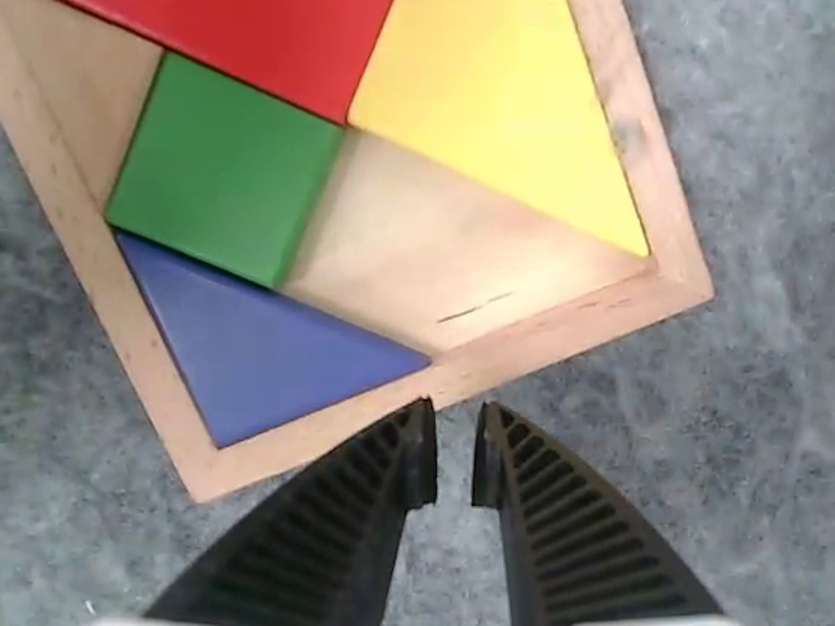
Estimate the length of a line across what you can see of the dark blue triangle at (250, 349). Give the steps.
Actual size ≈ 3.4 cm
Endpoints: (213, 440), (274, 293)
Apparent size = √((274 - 213)² + (440 - 293)²) = 159 px
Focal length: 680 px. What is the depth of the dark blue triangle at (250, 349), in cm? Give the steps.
Depth = focal length · actual size / apparent size = 680 · 3.4 / 159 = 14.5 cm
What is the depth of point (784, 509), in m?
0.166
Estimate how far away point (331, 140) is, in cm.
13.4
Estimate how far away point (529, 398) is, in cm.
15.7
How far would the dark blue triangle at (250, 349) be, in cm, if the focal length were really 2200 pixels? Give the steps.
Depth = focal length · actual size / apparent size = 2200 · 3.4 / 159 = 47.0 cm
